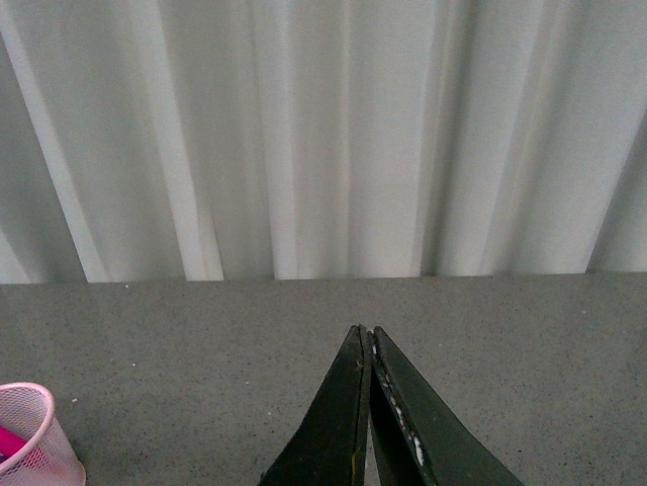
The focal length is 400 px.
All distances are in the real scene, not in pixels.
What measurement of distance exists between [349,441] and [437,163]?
561mm

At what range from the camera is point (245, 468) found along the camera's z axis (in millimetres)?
373

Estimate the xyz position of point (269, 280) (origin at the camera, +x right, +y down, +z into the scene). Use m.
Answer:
(-0.088, 0.053, 0.651)

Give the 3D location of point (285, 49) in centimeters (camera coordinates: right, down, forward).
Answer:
(-4.5, -23.5, 47.5)

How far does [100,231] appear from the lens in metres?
0.61

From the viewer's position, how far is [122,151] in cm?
57.2

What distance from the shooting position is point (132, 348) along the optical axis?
1.684ft

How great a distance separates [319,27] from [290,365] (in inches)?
16.06

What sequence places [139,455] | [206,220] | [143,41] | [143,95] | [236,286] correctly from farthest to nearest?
1. [236,286]
2. [206,220]
3. [143,95]
4. [143,41]
5. [139,455]

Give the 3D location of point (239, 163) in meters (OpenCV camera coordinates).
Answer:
(-0.124, -0.124, 0.590)

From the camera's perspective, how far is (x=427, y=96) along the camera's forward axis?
20.05 inches

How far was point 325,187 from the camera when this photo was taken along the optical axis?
0.60m

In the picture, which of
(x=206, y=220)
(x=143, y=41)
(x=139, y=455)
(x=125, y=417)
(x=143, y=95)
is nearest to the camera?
(x=139, y=455)

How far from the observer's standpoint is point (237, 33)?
0.50 metres

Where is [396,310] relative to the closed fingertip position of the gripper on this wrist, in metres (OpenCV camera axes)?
(0.097, 0.067, 0.479)

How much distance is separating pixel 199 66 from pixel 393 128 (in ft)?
0.85

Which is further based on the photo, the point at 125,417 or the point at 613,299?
the point at 613,299

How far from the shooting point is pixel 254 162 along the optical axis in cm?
58.9

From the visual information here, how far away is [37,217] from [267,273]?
1.220 feet

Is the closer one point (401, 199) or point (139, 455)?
point (139, 455)

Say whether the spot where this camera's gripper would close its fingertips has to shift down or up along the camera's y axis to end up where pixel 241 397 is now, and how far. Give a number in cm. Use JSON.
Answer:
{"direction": "down", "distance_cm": 14.3}

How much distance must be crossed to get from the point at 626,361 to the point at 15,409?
0.64 m

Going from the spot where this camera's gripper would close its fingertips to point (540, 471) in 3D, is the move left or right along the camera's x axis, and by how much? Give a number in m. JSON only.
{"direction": "right", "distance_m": 0.191}

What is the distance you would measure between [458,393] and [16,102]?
26.53 inches

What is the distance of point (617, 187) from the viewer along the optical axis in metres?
0.60

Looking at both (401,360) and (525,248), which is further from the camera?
(525,248)

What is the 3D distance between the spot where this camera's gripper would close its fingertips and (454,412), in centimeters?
38.1
